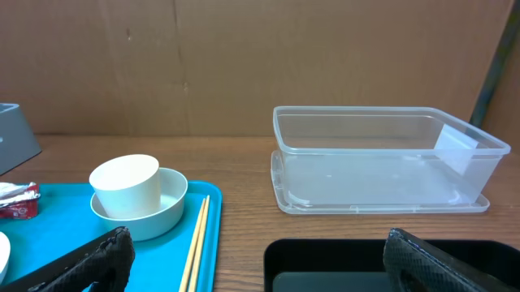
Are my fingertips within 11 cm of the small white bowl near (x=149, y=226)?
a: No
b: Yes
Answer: a
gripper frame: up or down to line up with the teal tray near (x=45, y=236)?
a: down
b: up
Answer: a
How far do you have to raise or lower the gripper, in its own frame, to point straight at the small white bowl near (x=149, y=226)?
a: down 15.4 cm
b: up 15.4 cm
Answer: a
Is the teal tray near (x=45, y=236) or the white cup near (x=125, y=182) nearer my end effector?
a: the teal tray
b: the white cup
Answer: b
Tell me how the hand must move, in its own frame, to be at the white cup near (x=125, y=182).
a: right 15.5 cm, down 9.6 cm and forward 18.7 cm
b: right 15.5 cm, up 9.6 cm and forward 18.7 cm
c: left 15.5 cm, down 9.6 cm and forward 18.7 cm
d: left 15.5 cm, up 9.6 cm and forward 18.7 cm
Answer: c
